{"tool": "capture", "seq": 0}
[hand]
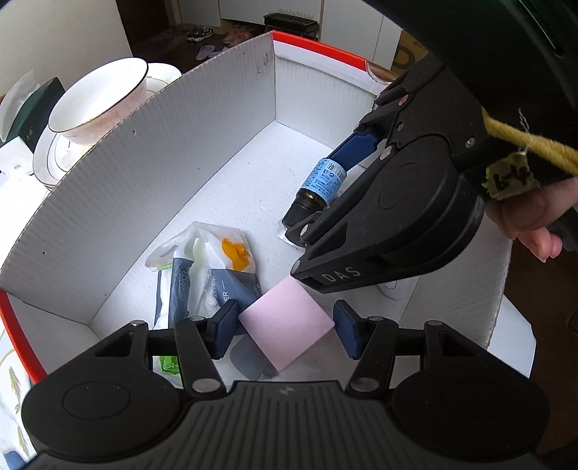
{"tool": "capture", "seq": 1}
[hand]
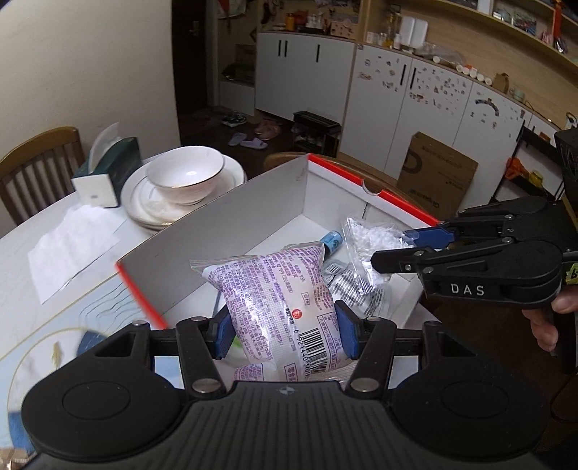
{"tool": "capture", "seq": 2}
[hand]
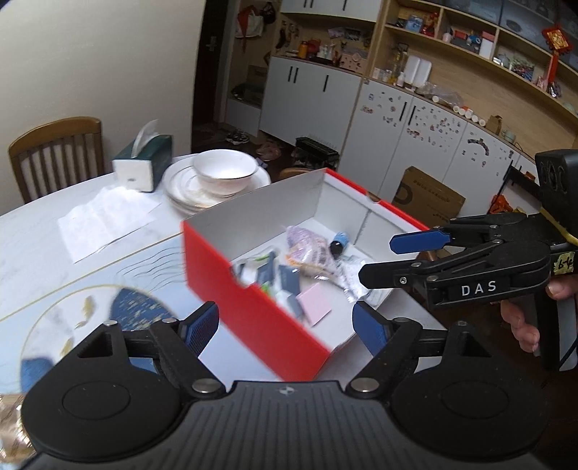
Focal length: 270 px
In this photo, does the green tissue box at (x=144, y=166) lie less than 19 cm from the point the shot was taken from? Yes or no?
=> No
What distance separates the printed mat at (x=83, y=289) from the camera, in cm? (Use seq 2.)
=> 29.8 cm
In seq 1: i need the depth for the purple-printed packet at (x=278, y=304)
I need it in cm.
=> 12.5 cm
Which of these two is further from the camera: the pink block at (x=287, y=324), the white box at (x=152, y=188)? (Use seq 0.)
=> The white box
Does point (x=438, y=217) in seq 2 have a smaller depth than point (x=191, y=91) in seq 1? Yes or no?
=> Yes
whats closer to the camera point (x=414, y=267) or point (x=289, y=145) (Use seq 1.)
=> Point (x=414, y=267)
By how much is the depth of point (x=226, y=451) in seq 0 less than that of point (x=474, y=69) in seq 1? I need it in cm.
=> 106.6 cm
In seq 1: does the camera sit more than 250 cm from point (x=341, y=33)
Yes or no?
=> No
